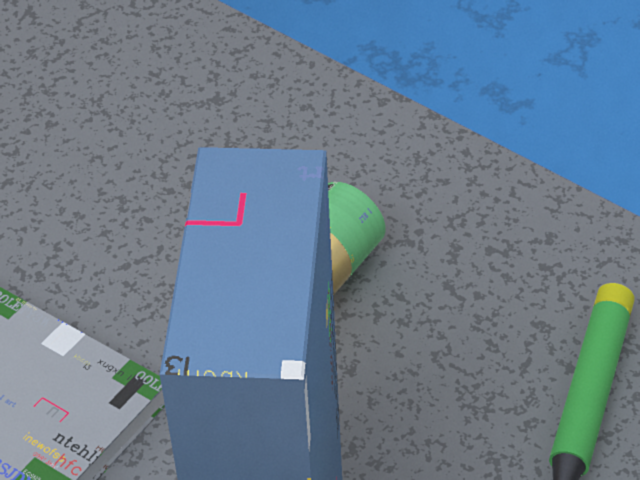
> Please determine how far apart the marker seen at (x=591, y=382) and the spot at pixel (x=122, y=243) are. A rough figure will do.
Around 210 mm
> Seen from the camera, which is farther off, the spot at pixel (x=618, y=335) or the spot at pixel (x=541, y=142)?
The spot at pixel (x=541, y=142)
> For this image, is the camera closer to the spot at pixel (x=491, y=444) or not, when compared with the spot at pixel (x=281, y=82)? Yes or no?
Yes
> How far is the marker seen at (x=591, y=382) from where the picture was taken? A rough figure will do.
Around 656 mm
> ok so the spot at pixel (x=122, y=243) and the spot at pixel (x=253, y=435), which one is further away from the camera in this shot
The spot at pixel (x=122, y=243)
